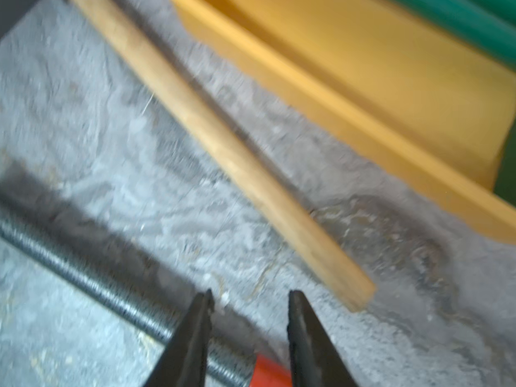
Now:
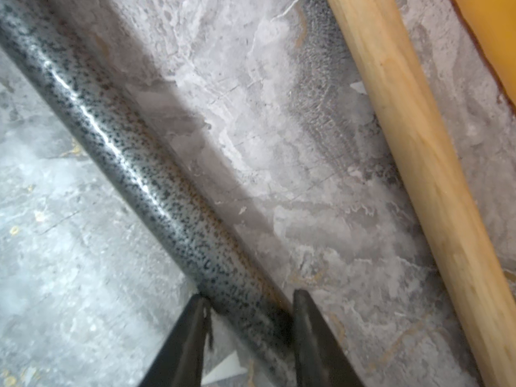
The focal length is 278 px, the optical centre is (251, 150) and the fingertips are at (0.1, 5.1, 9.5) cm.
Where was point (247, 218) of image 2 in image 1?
[146, 230]
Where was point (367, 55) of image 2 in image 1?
[179, 119]
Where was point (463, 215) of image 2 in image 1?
[256, 183]
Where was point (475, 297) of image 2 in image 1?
[284, 228]
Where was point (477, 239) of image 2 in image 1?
[270, 193]
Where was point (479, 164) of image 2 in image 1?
[287, 148]
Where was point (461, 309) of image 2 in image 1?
[286, 240]
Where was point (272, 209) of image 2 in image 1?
[159, 220]
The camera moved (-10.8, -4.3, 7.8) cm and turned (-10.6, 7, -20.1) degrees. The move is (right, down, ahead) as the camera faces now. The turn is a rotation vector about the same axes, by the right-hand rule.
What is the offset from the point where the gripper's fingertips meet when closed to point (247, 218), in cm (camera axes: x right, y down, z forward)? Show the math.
Same point in image 1: (146, 230)
Lens distortion: small
Corrected for the turn = (146, 230) rotated by (10.6, -7, 20.1) degrees = (95, 133)
Parallax in x = 95 − 247 = -152 px
Pixels from centre = 95 − 251 = -156 px
Depth = (focal length × move right − pixels from centre × move ahead) ÷ parallax = (278 × (-10.8) − (-156) × 7.8) ÷ (-152) = (-3002.4 − (-1216.8)) ÷ (-152) = -1785.6 ÷ (-152) = 11.7 cm
Right of the camera ≈ -0.2 cm
Down from the camera ≈ 2.7 cm
Offset = (right, down, depth) − fingertips = (-0.2, 2.7, 11.7) − (0.1, 5.1, 9.5) = (-0.3, -2.4, 2.2) cm
Would closing now pinch that exact spot? no
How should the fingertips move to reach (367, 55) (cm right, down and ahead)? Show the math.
Same point in image 1: (179, 119)
Lens distortion: small
Corrected for the turn = (179, 119) rotated by (10.6, -7, 20.1) degrees = (164, 32)
Parallax in x = 164 − 367 = -203 px
Pixels from centre = 164 − 251 = -87 px
Depth = (focal length × move right − pixels from centre × move ahead) ÷ parallax = (278 × (-10.8) − (-87) × 7.8) ÷ (-203) = (-3002.4 − (-678.6)) ÷ (-203) = -2323.8 ÷ (-203) = 11.4 cm
Right of the camera ≈ 4.8 cm
Down from the camera ≈ -3.6 cm
Offset = (right, down, depth) − fingertips = (4.8, -3.6, 11.4) − (0.1, 5.1, 9.5) = (4.7, -8.7, 1.9) cm
Would closing now pinch that exact spot? no
